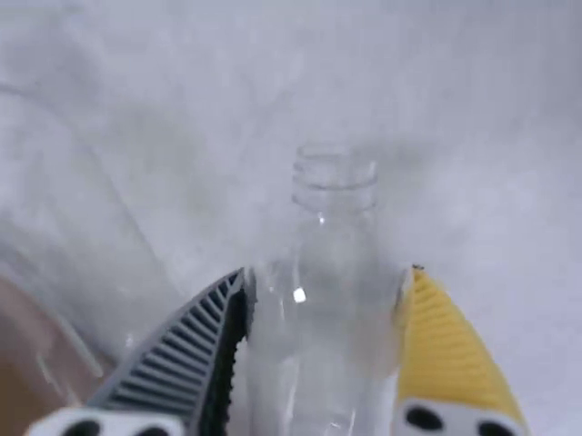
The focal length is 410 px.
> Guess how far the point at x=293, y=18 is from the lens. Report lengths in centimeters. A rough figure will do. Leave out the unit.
10
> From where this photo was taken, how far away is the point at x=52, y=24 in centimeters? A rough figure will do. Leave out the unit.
11
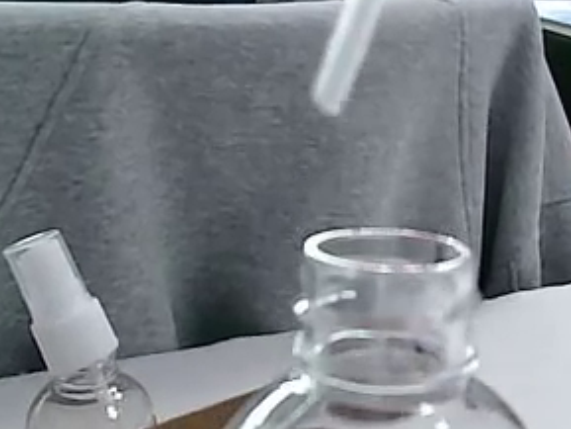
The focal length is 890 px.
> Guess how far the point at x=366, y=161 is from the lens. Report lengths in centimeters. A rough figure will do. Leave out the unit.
56
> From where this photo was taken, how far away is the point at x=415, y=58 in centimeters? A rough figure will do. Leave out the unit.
54
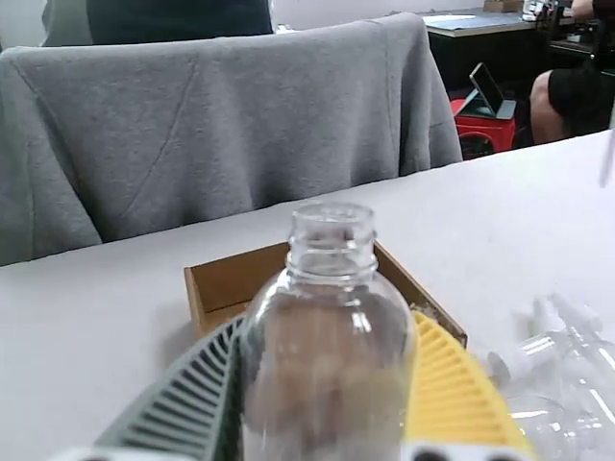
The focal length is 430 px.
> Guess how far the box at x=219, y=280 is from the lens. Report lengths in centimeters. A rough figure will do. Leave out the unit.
39
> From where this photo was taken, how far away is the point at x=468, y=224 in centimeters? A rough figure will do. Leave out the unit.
49
